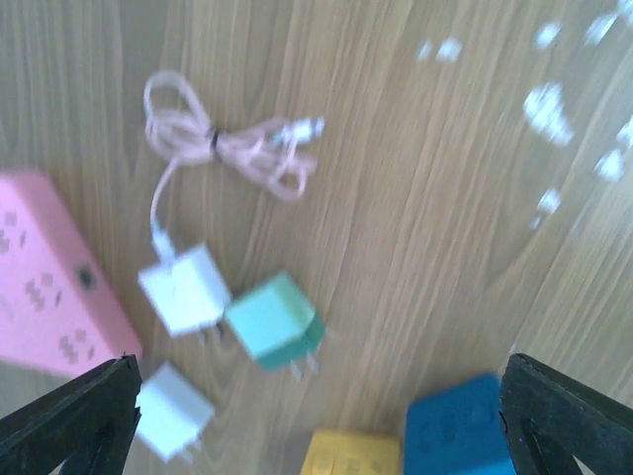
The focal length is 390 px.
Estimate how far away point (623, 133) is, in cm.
16.5
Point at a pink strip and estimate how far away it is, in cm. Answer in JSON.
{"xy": [45, 287], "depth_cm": 24.5}
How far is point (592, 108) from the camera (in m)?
0.16
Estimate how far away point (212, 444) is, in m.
0.30
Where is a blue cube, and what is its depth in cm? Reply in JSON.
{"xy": [460, 435], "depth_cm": 19.4}
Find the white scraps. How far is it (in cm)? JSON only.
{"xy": [549, 104], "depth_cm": 16.8}
